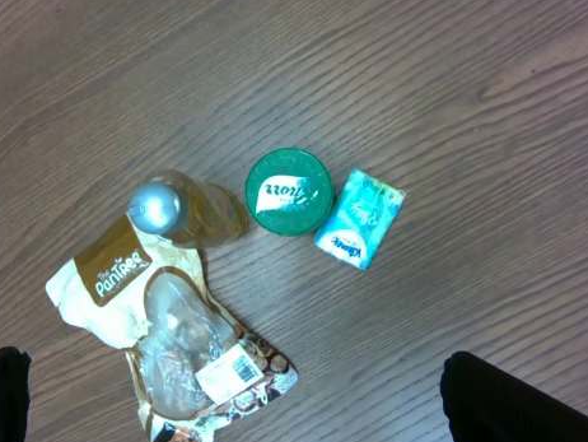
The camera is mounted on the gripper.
What's the along-axis gap between the gripper tips and the green-lidded jar?
20.9 cm
how far forward must the claw go to be level with the teal wipes packet
24.3 cm
distance left right from fingers to the teal wipes packet?
8.6 cm right
How big is the sideways gap from the hand to the green-lidded jar, and which way?
3.1 cm right
